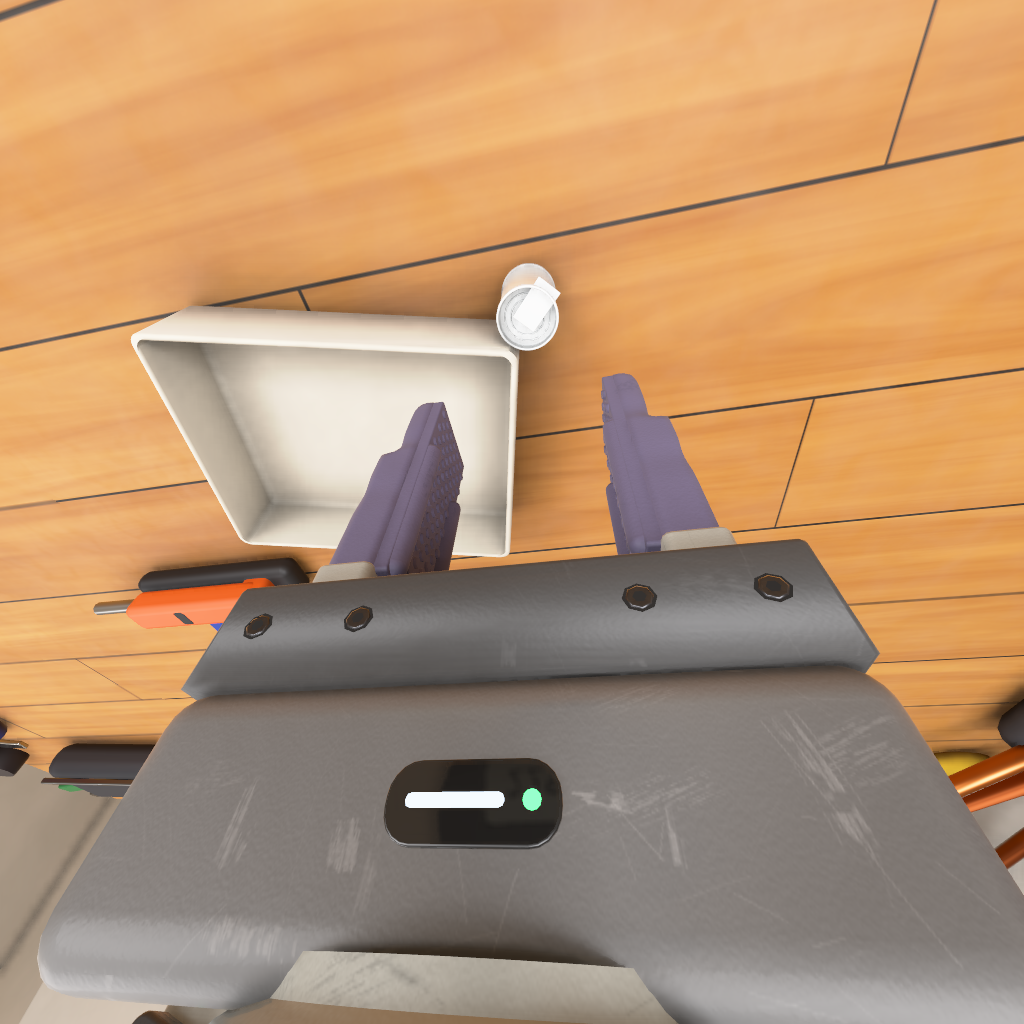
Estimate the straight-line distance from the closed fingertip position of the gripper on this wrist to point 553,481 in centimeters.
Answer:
21.5

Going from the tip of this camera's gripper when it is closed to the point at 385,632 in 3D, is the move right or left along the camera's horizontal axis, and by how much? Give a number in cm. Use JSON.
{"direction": "left", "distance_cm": 2.4}

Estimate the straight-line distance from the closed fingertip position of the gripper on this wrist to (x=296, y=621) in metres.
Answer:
0.103

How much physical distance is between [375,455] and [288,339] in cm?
12.1

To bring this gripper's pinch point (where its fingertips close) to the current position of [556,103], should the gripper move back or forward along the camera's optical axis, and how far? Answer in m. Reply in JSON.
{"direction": "forward", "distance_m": 0.059}

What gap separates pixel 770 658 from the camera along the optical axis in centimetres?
5.1

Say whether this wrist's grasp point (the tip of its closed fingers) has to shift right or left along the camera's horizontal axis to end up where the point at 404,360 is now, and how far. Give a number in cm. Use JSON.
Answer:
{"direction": "left", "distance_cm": 7.9}

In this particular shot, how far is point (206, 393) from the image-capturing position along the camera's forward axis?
0.975 ft

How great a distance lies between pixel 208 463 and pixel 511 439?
21.7 cm

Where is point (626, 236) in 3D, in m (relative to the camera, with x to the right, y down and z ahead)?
(0.066, -0.158, 0.244)

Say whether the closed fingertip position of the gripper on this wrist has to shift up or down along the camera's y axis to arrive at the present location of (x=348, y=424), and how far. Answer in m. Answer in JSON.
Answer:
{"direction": "up", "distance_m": 0.037}

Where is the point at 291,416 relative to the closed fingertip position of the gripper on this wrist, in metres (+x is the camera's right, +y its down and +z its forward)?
(-0.173, -0.042, 0.175)

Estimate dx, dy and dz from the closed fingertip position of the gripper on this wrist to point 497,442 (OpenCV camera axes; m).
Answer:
(-0.017, -0.024, 0.184)

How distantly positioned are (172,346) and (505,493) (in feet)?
0.805

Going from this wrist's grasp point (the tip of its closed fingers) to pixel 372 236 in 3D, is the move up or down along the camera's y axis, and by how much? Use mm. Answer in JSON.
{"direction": "up", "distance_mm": 130}

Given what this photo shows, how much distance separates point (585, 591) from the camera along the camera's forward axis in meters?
0.063

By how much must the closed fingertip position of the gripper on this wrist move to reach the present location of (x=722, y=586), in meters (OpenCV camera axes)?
(0.024, 0.041, -0.091)

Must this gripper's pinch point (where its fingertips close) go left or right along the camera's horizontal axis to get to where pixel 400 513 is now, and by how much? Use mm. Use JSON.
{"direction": "left", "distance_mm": 32}

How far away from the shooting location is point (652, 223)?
0.787ft

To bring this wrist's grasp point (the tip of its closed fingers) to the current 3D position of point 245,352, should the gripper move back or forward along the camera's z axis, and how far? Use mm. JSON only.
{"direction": "forward", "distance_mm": 143}
